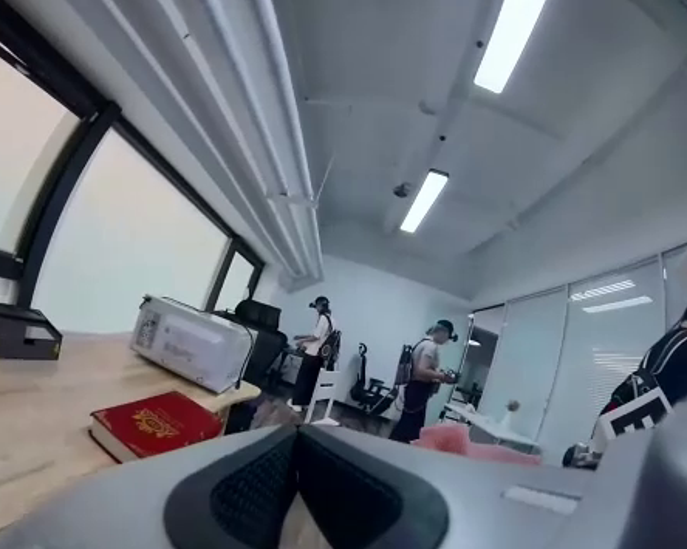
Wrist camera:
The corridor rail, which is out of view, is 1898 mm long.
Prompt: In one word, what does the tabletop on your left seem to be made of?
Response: Wood

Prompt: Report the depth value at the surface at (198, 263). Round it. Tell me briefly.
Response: Approximately 1.9 m.

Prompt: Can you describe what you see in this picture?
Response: A wide-angle view of a white-walled room shows a red book and a white box-shaped object on a table at left, with two people wearing headsets and backpacks standing further back.

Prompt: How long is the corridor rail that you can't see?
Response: The corridor rail is 1898 mm long.

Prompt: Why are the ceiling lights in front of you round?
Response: They aren't round; they're long and rectangular.

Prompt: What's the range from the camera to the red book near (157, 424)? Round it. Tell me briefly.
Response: I'd estimate 0.3 m.

